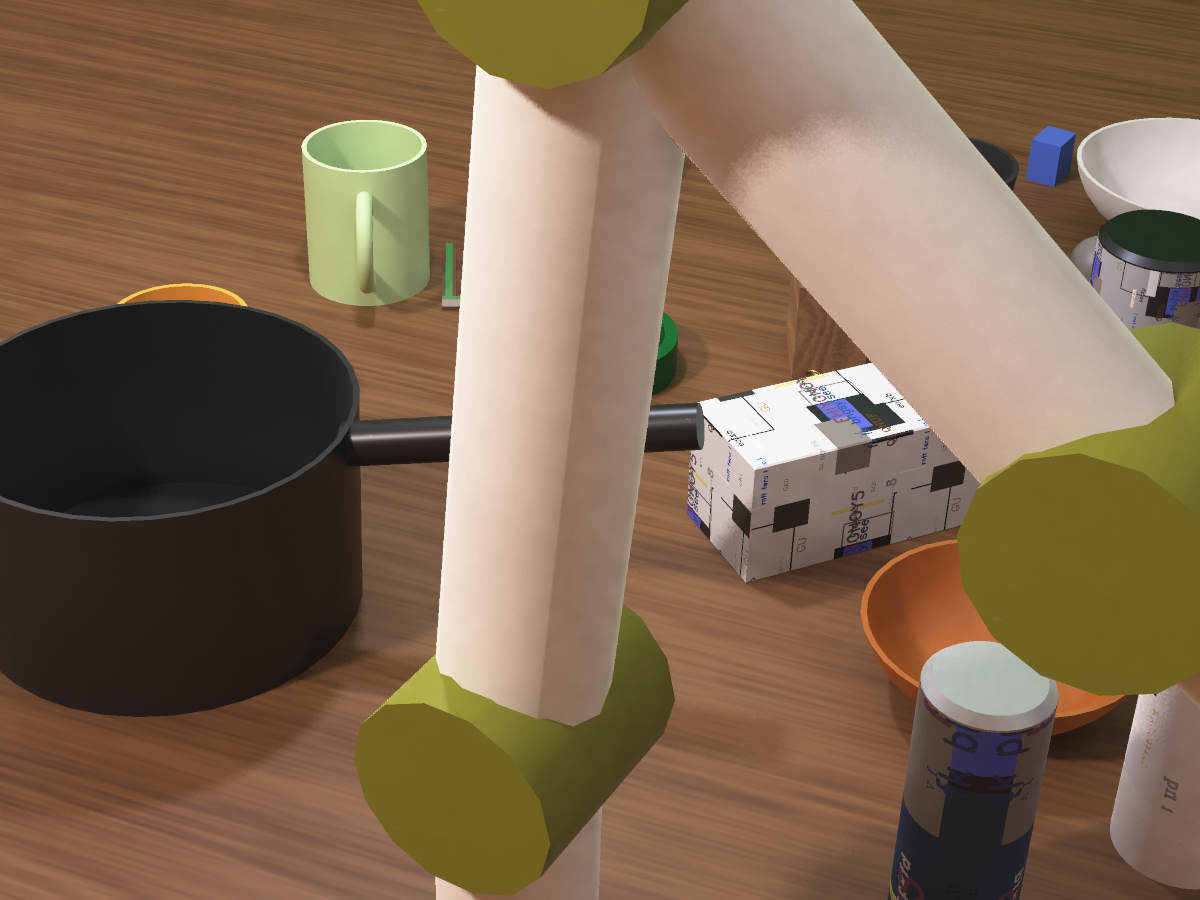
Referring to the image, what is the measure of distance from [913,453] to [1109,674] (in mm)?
492

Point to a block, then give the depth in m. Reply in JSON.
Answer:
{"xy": [1051, 156], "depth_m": 1.443}

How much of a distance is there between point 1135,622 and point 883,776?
391 millimetres

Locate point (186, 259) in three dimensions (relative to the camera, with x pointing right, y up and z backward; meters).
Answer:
(-0.273, 0.126, -1.327)

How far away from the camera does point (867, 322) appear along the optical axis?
53.7cm

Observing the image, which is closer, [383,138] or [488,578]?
[488,578]

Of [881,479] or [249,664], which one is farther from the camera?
[881,479]

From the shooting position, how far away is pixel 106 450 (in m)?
1.08

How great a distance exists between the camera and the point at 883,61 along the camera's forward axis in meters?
0.52

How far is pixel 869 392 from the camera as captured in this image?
3.509 feet

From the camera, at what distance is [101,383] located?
1.06 meters

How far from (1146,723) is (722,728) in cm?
20.1

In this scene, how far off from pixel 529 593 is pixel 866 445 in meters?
0.45

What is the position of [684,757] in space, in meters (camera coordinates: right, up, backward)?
(0.039, -0.143, -0.932)

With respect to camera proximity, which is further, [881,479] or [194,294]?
[194,294]

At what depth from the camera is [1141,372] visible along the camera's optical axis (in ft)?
1.80

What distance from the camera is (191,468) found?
109.8cm

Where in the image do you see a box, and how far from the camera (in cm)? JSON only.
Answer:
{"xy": [820, 473], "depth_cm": 102.7}

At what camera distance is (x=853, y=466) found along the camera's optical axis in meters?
1.03
